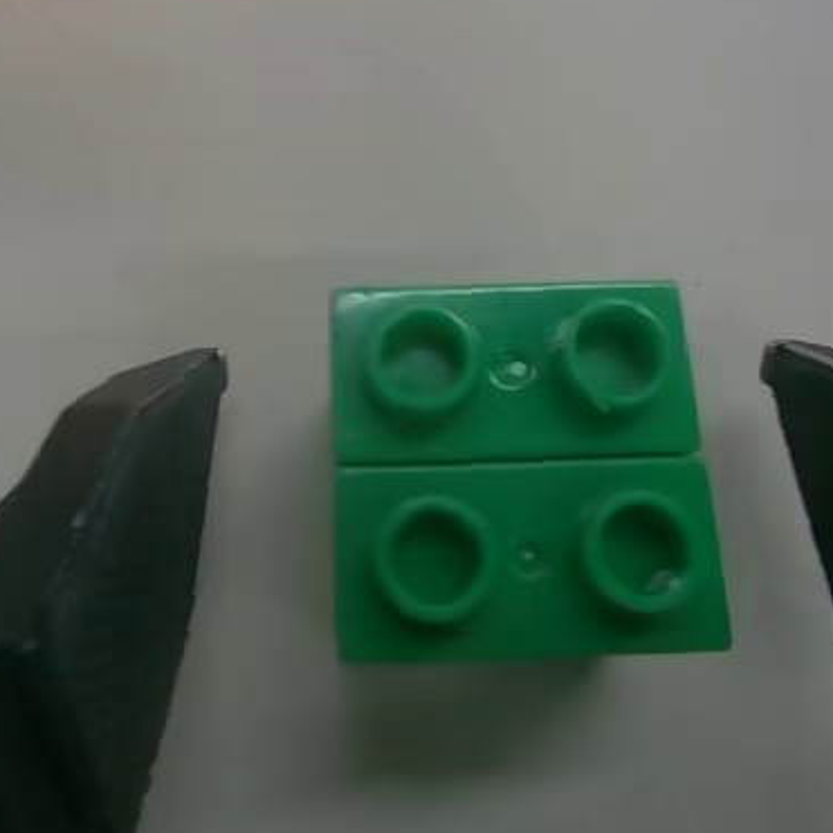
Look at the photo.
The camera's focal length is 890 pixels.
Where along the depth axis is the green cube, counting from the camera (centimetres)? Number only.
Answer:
9
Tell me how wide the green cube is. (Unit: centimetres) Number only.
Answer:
4
